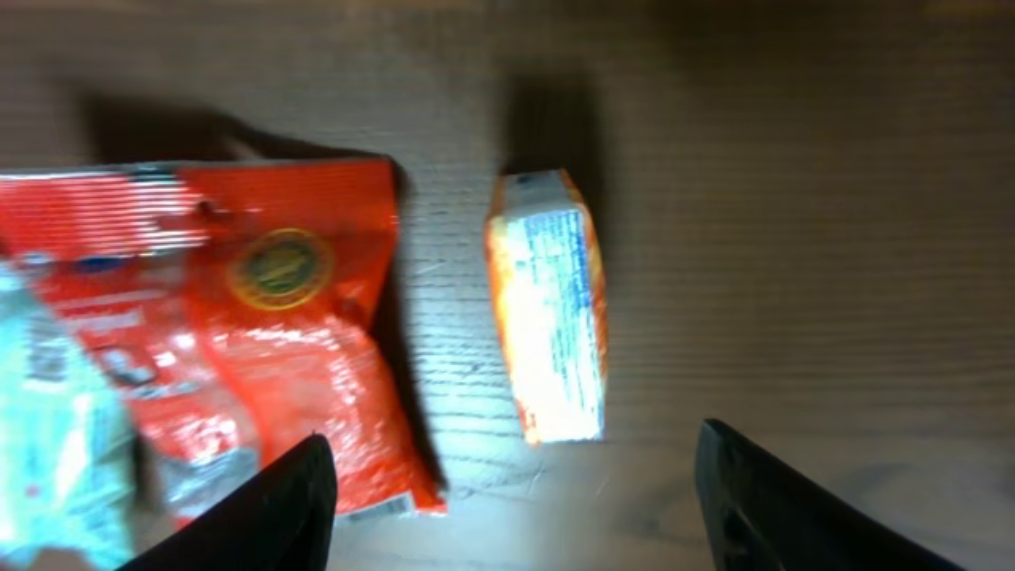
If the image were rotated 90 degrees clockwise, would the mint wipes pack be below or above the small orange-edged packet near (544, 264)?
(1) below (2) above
(2)
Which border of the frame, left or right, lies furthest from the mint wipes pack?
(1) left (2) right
(2)
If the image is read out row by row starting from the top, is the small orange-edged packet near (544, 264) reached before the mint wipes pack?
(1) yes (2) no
(1)
